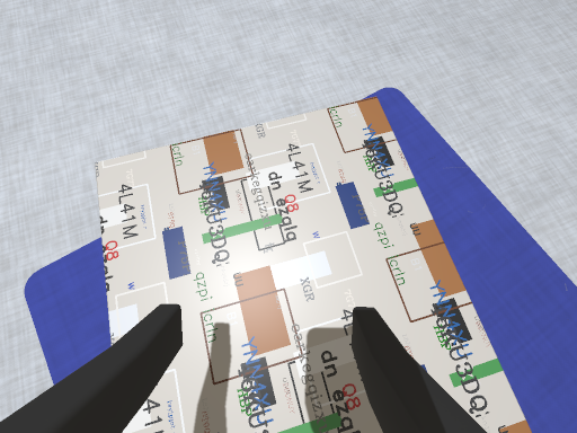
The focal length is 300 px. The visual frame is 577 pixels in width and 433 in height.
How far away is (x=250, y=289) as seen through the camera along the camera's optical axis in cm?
17.6

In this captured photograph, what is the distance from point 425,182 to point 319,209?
147mm

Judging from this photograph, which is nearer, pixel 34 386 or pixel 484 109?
pixel 34 386

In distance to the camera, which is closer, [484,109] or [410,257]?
[410,257]

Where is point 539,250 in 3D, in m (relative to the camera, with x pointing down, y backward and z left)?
(0.031, -0.265, -0.223)

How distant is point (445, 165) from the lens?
0.292 meters

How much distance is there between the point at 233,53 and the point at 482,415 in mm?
376

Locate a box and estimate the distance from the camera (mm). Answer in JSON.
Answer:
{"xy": [289, 275], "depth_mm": 179}

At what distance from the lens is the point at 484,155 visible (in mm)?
298

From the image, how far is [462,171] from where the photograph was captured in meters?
0.290

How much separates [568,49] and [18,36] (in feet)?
2.066

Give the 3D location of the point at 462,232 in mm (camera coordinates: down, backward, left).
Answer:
(15, -270, -157)

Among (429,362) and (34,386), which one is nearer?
(429,362)

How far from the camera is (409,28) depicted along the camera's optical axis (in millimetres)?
351

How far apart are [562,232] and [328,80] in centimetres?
26.8

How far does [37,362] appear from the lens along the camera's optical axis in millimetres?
235

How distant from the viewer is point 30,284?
252 mm

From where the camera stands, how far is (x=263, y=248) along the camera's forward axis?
184 millimetres
